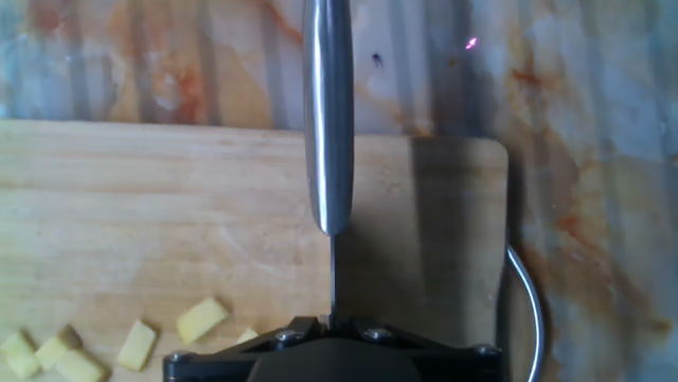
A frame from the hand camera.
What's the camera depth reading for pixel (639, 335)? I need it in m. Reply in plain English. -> The depth of pixel (639, 335) is 0.297 m.
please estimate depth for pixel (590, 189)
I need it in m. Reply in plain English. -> The estimated depth of pixel (590, 189) from the camera is 0.298 m.
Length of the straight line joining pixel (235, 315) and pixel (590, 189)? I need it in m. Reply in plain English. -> The straight-line distance between pixel (235, 315) and pixel (590, 189) is 0.228 m.
